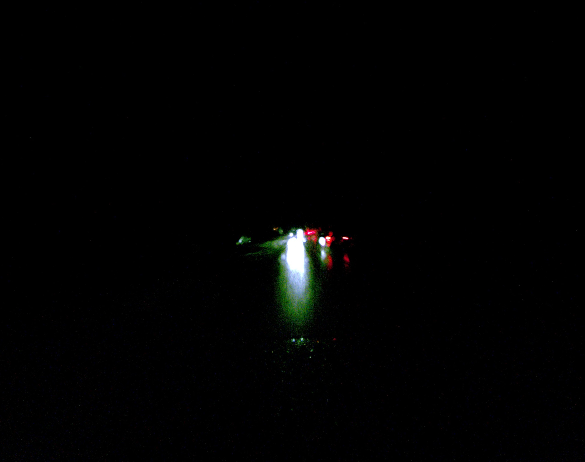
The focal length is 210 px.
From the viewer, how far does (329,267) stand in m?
9.20

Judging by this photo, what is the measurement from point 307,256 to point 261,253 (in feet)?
15.5

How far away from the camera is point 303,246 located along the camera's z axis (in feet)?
68.7

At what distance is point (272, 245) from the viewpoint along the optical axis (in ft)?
77.4

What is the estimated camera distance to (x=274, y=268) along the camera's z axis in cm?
935

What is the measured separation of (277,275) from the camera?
8.04m

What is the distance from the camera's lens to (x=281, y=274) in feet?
26.6

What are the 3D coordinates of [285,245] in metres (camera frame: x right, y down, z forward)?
(-0.87, 1.39, 22.85)

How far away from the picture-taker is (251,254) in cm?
1637

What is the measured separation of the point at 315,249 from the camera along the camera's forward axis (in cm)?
1713

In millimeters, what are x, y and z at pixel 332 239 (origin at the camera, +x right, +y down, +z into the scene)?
(2681, 423, 14296)

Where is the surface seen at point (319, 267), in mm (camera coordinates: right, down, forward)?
(1160, 1539, 9195)

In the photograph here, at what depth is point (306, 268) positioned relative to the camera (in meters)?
9.06

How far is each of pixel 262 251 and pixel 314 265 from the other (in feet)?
29.6
